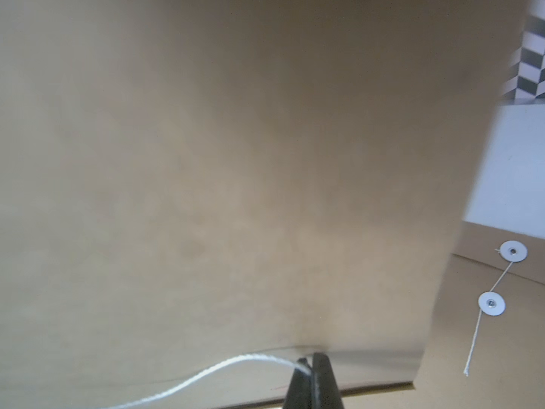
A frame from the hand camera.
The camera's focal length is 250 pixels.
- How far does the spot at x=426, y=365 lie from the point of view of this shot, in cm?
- Close to 25.7 centimeters.
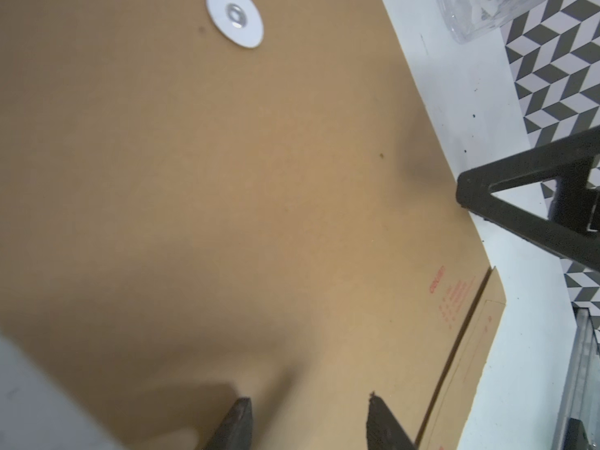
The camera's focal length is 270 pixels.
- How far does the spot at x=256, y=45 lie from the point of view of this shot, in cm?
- Close to 12.6 centimeters.
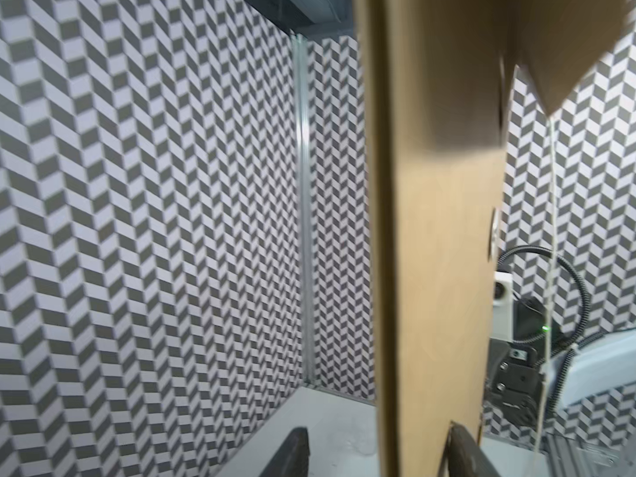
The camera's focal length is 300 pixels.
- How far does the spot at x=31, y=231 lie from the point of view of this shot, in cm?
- Close to 42.3 centimeters.
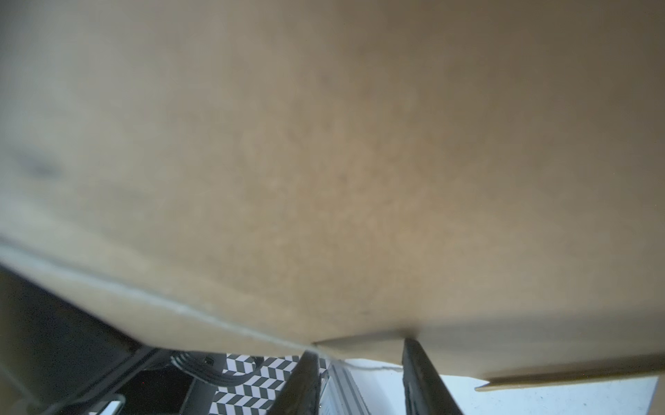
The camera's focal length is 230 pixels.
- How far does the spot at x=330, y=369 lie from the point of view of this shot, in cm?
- Close to 52.8 centimeters.
